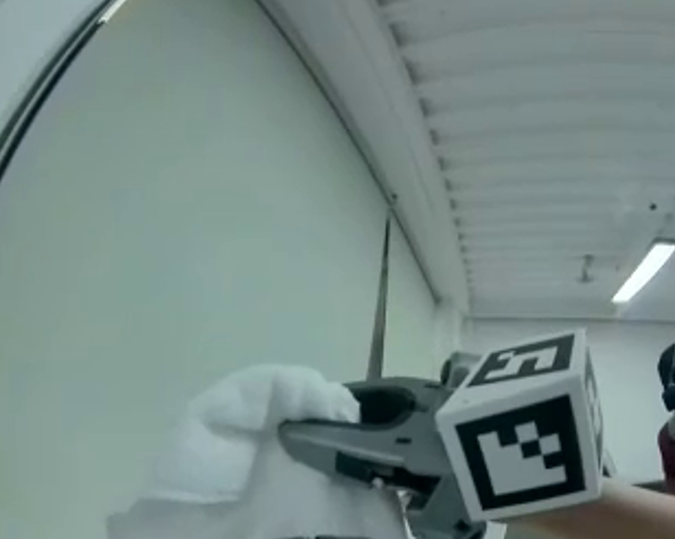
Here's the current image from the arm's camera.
(1) Of the spot at (x=193, y=163) and the spot at (x=303, y=342), which has the smaller depth? Tell me briefly.
Solution: The spot at (x=193, y=163) is in front.
(2) Of the spot at (x=119, y=132) and the spot at (x=358, y=454), which has the smaller depth? Tell me briefly.
Solution: The spot at (x=358, y=454) is in front.
(3) Of the spot at (x=119, y=250) and the spot at (x=222, y=277), which has the smaller depth? Tell me briefly.
Solution: The spot at (x=119, y=250) is in front.
(4) Give the 3D distance separating the spot at (x=119, y=250) and the spot at (x=358, y=454). Tell me briefly.
Solution: Just about 596 millimeters.
(5) Find the distance between the spot at (x=130, y=465) and the camera. Tell me briefly.
Solution: I'd estimate 476 millimeters.
(6) Kindly provide the distance between the spot at (x=303, y=342) and the spot at (x=130, y=465). Tell me briefly.
Solution: It's about 726 millimeters.
